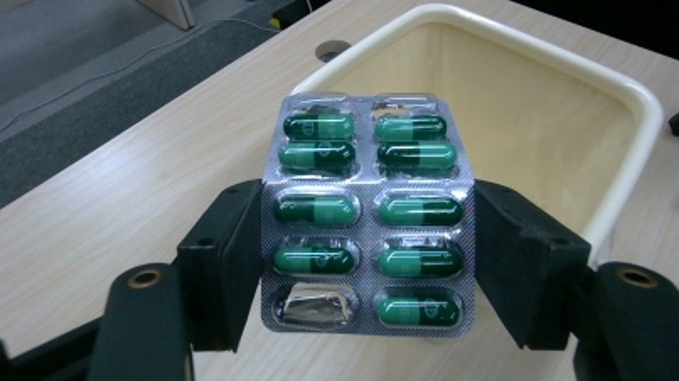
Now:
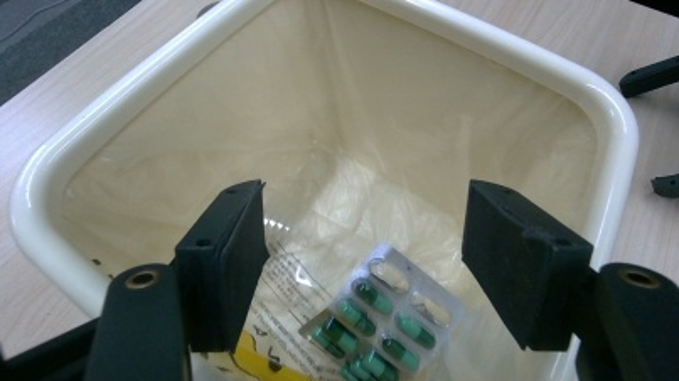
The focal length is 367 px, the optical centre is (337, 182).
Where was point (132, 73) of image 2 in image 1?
[338, 57]
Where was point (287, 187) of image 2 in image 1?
hidden
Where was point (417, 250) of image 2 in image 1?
hidden
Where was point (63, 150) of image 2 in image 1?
[306, 91]
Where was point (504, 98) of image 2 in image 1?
[568, 100]
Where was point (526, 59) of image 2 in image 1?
[585, 70]
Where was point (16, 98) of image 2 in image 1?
[183, 96]
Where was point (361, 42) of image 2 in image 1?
[463, 61]
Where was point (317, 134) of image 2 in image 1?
hidden
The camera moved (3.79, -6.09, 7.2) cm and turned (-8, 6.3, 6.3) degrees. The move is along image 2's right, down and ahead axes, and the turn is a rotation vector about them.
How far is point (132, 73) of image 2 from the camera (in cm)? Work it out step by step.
Same point in image 1: (338, 57)
Lens distortion: small
Corrected for the turn = (338, 57) rotated by (8, -6.3, -6.3) degrees = (279, -2)
Parallax in x = 279 - 132 = 147 px
Pixels from centre = 279 - 337 = -58 px
Depth = (focal length * move right - pixels from centre * move ahead) / parallax = (367 * 3.79 - (-58) * 7.2) / 147 = (1390.93 - (-417.6)) / 147 = 1808.53 / 147 = 12.3 cm
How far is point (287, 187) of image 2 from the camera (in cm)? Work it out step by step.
Same point in image 1: hidden, so can't triangulate
Depth by eye ~ 25.4 cm
